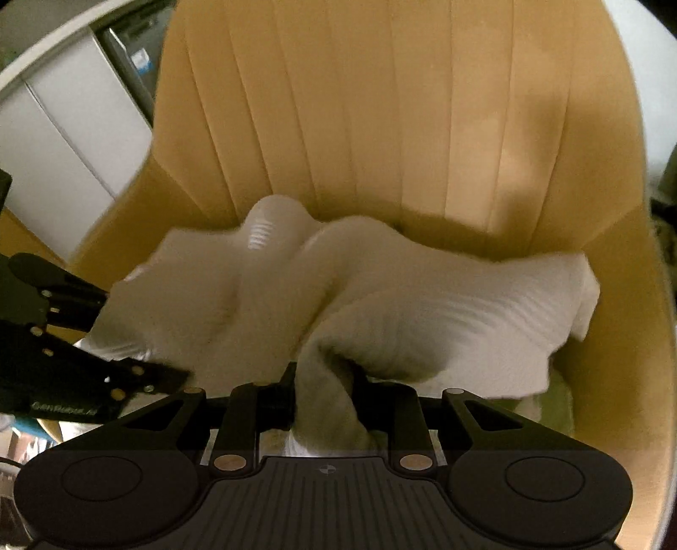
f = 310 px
Taking depth into account, point (181,409) and point (238,436) are 0.8 in apart.
Checking point (338,343) against point (238,436), the one with less depth is point (238,436).
A string stretched from point (243,439) to point (338,343) would measure 1.9 in.
From where the picture was taken, point (319,535) is about 1.5 in away.
The camera sees point (243,439) at a depth of 2.5 in.
Looking through the camera, point (320,393) is about 3.8 in away.
